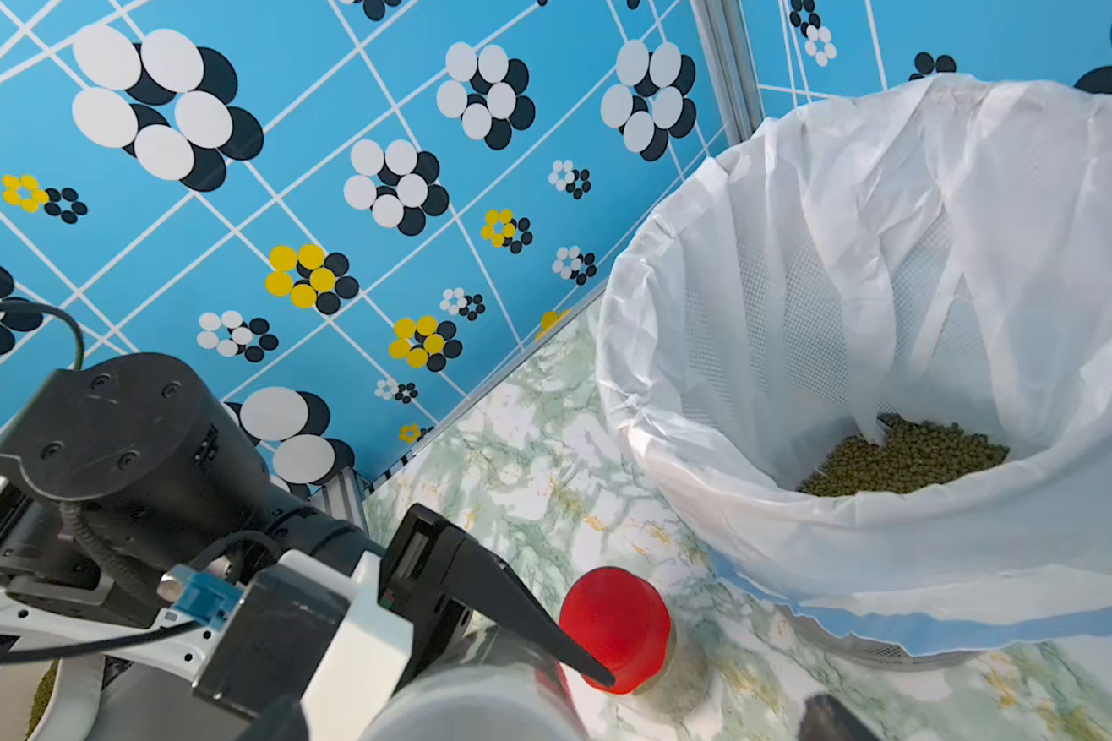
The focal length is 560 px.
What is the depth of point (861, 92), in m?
0.595
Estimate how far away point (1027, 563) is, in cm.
19.4
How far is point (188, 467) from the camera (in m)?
0.194
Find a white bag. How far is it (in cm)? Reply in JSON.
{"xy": [956, 249], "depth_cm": 31.8}
